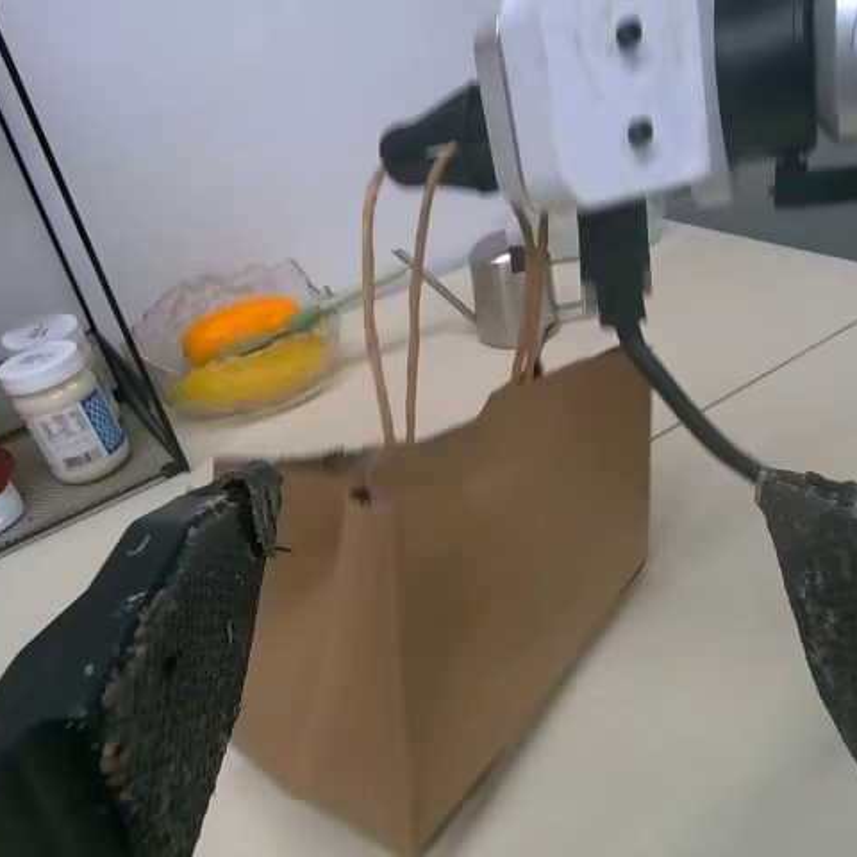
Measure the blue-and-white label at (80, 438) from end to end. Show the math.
Actual size ~ 4.6 cm
Endpoints: (67, 407), (92, 464)
Size in pixels = sqrt((92 - 67)**2 + (464 - 407)**2) = 62 px
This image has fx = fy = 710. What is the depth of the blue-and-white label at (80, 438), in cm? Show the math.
Depth = focal length * actual size / size in pixels = 710 * 4.6 / 62 = 52.7 cm
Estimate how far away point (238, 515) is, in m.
0.088
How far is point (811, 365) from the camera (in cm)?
51.9
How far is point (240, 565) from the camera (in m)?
0.087
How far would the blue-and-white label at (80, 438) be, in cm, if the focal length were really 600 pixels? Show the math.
Depth = focal length * actual size / size in pixels = 600 * 4.6 / 62 = 44.5 cm
